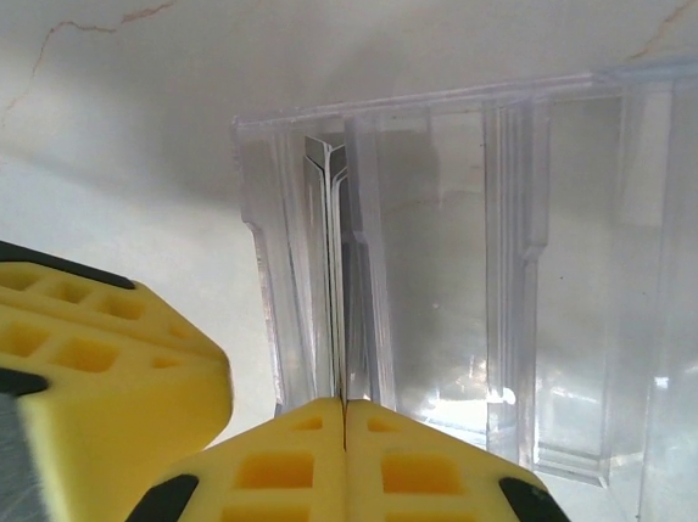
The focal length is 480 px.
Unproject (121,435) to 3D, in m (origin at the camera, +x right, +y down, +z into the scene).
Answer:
(-0.041, 0.031, 0.086)

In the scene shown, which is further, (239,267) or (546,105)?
(239,267)

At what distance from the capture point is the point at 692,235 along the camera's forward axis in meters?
0.11

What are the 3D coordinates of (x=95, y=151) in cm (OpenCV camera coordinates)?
(-10.7, -4.6, 19.8)

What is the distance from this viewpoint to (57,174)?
0.705 ft

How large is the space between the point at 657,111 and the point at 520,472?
86 millimetres

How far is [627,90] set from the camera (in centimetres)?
10.7

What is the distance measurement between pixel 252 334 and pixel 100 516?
0.10m

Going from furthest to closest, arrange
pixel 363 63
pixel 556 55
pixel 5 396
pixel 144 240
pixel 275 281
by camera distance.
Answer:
1. pixel 144 240
2. pixel 275 281
3. pixel 363 63
4. pixel 556 55
5. pixel 5 396

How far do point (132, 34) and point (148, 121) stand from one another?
3.1 cm

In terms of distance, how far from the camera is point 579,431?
0.438ft

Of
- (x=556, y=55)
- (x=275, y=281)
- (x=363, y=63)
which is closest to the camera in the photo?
(x=556, y=55)

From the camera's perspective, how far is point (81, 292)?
0.11 m

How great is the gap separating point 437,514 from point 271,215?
120 millimetres

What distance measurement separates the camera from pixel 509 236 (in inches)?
4.99

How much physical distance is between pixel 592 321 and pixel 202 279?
0.449 feet

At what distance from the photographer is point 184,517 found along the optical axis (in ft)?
0.18

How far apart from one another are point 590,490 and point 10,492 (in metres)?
0.14

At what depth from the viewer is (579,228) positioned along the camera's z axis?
119 mm

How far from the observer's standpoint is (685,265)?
11.1 centimetres

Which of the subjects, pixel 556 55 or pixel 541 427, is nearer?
pixel 556 55

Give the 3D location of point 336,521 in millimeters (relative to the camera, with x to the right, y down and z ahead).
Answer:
(-1, 30, 55)
